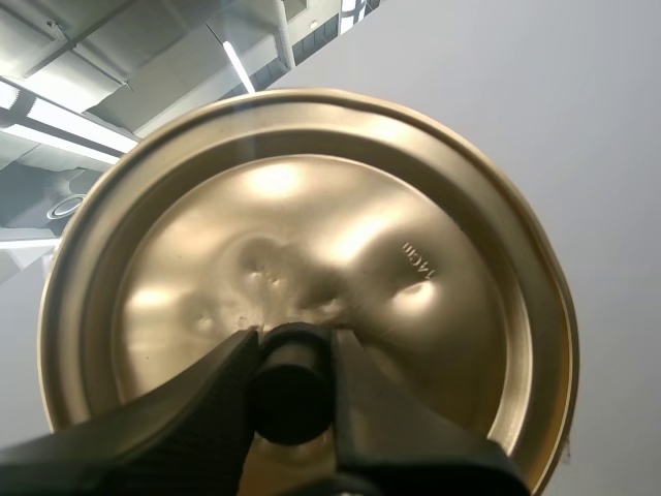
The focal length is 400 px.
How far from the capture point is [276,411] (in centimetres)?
11.0

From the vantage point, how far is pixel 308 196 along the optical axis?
0.158 meters

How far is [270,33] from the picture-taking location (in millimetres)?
1867

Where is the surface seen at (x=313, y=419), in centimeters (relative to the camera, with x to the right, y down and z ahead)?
(-0.6, 4.8, 11.0)

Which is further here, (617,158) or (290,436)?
(617,158)

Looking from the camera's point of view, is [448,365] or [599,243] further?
[599,243]

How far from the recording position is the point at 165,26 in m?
1.500

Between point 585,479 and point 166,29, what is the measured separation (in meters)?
1.765

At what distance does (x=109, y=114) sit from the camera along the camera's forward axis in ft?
5.605

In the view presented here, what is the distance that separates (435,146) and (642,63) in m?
0.317

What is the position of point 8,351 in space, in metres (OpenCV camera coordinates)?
(-0.252, 0.085, 0.308)

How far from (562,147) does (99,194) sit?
34.8 cm

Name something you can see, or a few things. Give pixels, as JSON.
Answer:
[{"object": "lid", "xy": [341, 227]}]

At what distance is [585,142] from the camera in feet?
1.129

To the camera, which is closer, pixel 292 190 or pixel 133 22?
pixel 292 190

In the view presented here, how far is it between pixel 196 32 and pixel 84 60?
16.93 inches

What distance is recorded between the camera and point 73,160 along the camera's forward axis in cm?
182.5

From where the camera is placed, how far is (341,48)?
0.322 m
